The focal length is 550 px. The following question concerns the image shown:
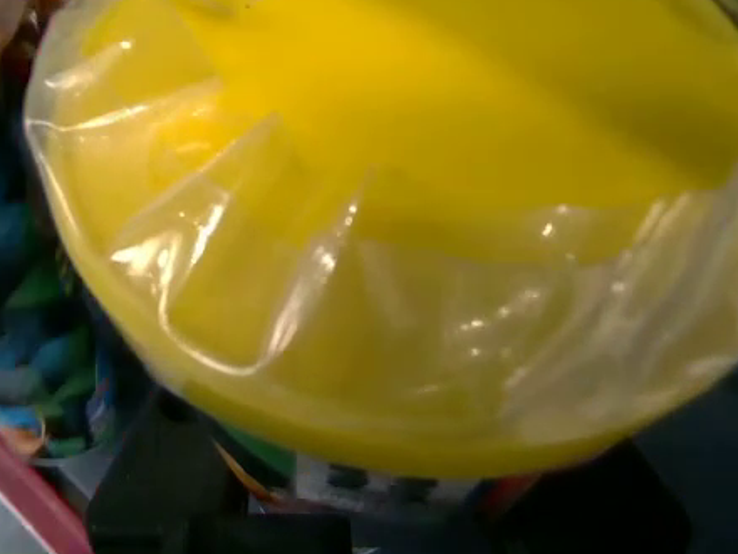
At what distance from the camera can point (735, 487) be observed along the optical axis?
325 millimetres

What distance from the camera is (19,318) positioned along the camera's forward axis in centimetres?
16.2

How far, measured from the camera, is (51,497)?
0.258m

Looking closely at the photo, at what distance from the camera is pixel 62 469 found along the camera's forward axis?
260mm

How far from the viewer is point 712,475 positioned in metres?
0.327
